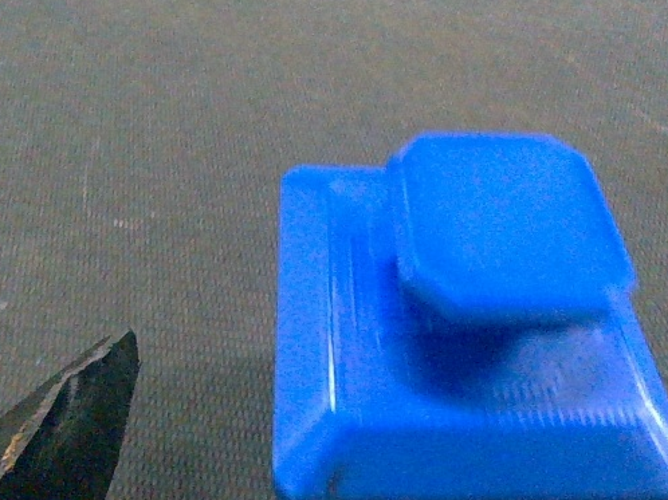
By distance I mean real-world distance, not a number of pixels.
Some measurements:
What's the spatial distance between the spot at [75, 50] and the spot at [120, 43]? 18 mm
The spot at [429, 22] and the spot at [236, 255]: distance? 153 mm
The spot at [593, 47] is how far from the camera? 235 mm
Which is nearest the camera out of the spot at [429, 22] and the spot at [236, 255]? the spot at [236, 255]
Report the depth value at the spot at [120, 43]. 216 mm
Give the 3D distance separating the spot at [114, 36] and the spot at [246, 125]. 80 mm
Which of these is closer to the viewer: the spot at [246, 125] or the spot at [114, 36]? the spot at [246, 125]
